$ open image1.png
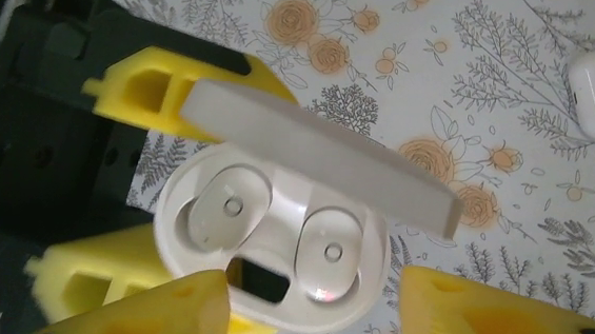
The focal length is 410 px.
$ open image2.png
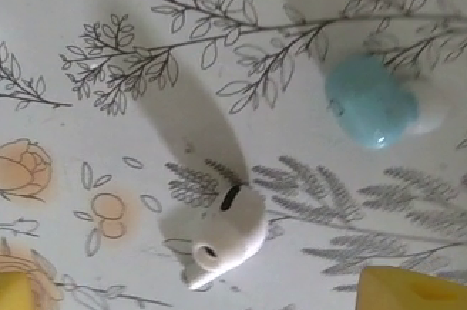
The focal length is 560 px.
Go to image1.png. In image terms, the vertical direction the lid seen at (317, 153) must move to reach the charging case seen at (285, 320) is down.
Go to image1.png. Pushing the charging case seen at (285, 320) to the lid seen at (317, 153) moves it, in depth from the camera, closer
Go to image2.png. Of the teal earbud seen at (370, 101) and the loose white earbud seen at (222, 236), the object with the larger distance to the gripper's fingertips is the teal earbud.
